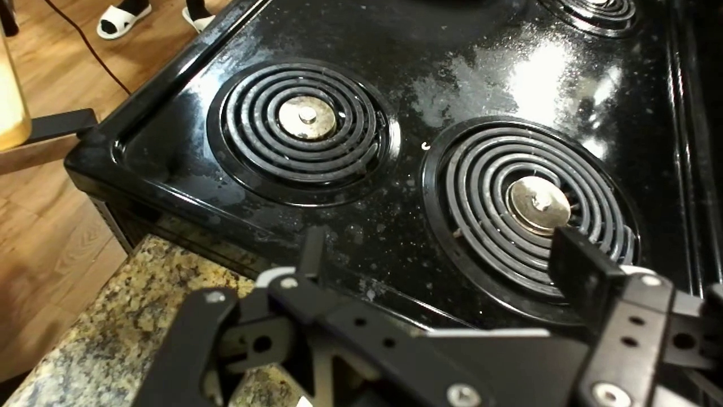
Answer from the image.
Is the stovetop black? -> Yes, the stovetop is black.
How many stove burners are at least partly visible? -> Three burners
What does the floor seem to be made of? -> Wood or wood-look planks
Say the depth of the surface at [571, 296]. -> Maybe 146 millimetres.
